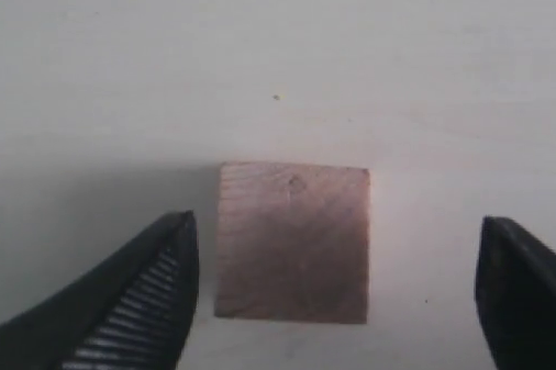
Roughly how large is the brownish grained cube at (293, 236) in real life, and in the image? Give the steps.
Physical span ≈ 3.7 cm
Edge pixels: (291, 319), (295, 164)
Apparent span = √((295 - 291)² + (319 - 164)²) = 155 px
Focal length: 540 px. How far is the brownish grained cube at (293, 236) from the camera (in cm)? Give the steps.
Depth = focal length × physical span / apparent span = 540 × 3.7 / 155 = 12.9 cm
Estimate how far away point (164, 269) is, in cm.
9.8
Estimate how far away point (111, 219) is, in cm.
17.3
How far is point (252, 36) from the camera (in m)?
0.178
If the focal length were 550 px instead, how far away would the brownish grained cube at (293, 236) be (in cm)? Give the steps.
Depth = focal length × physical span / apparent span = 550 × 3.7 / 155 = 13.1 cm
